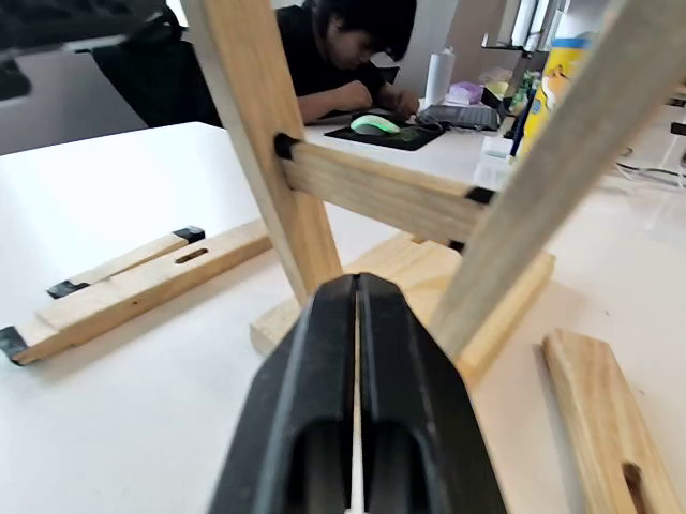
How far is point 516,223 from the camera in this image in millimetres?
90

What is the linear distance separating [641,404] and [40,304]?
432mm

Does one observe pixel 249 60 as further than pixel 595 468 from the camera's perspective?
No

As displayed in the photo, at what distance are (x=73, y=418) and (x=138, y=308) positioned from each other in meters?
0.086

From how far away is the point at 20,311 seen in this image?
9.86 inches

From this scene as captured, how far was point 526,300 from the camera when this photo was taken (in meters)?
0.253

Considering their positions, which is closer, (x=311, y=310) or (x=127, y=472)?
(x=311, y=310)

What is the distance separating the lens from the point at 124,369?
21.1 cm

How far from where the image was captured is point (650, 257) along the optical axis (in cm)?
34.9

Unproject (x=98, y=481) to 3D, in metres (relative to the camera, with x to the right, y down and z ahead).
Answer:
(-0.122, 0.102, 0.157)

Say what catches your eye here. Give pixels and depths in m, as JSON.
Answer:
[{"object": "crossbar", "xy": [386, 193], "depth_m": 0.116}]

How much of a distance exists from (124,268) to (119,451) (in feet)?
0.544

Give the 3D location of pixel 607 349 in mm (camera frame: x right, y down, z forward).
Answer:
(167, 49, 210)

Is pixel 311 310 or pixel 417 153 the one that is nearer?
pixel 311 310

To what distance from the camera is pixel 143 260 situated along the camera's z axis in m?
0.293

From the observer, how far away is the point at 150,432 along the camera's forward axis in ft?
0.584

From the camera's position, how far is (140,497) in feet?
0.501

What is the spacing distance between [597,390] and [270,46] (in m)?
0.234
